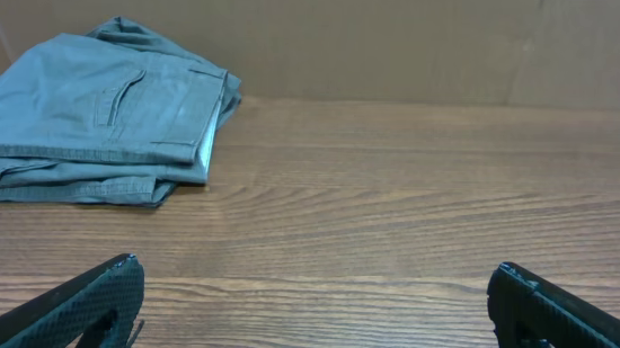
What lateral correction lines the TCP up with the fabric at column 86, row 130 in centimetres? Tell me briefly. About 24.0 centimetres left.
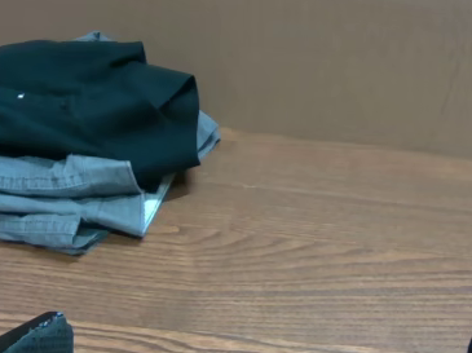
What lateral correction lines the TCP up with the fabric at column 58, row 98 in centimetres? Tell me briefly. About 20.4 centimetres left.
